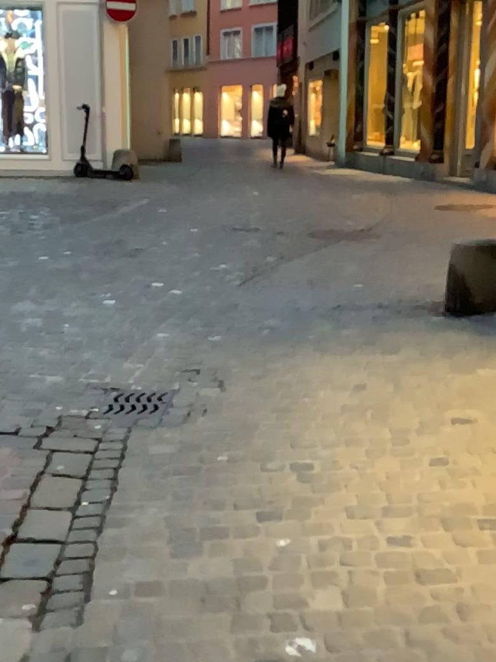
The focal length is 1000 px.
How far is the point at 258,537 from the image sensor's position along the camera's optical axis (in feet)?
9.69

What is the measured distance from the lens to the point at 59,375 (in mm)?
4573

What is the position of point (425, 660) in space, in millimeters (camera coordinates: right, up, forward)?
(396, -736, 2266)

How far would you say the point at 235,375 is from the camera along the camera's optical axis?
4.58 meters

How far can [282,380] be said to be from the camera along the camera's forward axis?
4.49 meters

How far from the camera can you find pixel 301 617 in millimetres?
2483

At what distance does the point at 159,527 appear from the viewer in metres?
3.04

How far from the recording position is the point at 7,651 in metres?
2.36

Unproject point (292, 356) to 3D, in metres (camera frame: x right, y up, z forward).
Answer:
(0.21, -0.12, 4.86)

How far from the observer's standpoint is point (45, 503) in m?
3.20

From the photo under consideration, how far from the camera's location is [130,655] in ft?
7.67
